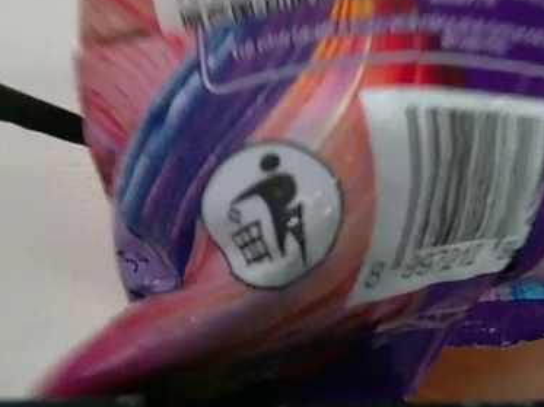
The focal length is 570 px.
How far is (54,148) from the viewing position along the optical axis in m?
0.387

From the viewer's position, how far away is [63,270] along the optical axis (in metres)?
0.378

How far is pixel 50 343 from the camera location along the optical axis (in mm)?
372

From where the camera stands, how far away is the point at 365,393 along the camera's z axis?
80 millimetres

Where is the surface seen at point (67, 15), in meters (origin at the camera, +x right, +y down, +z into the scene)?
(-0.142, -0.131, 0.399)

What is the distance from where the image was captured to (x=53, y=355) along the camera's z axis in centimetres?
37.1

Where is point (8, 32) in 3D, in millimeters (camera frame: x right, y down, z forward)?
(-180, -117, 394)

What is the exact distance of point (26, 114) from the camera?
388 millimetres

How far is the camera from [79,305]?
376 mm

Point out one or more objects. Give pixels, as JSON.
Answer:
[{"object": "purple packet", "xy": [390, 118]}]

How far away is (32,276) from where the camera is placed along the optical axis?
37.6 centimetres
